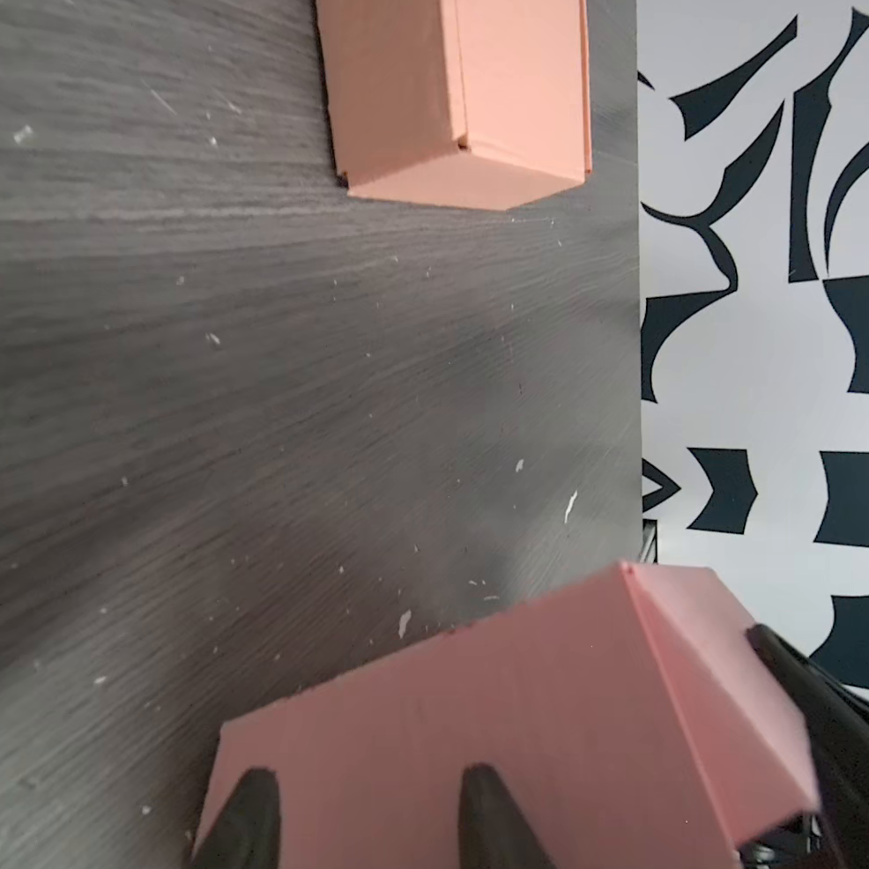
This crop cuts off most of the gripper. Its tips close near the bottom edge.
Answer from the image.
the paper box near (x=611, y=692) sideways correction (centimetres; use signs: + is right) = +3.9
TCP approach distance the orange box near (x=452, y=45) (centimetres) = 12.3
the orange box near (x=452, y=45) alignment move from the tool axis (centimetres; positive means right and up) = [+2.5, +11.0]
